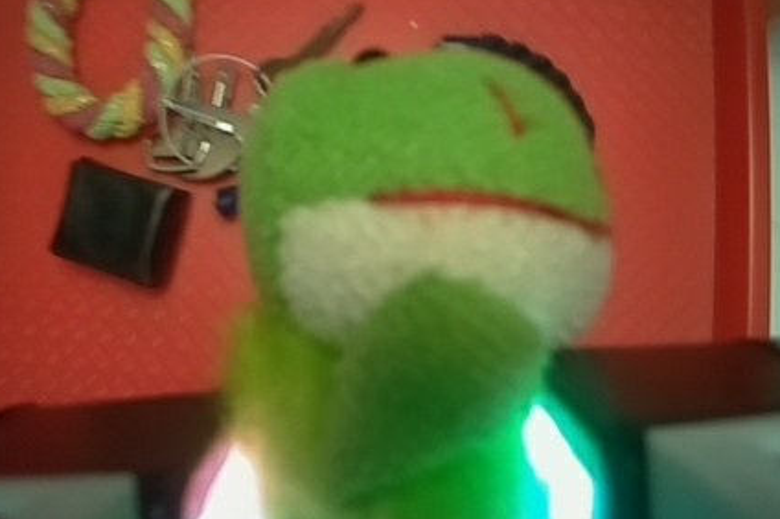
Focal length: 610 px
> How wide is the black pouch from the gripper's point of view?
around 48 mm
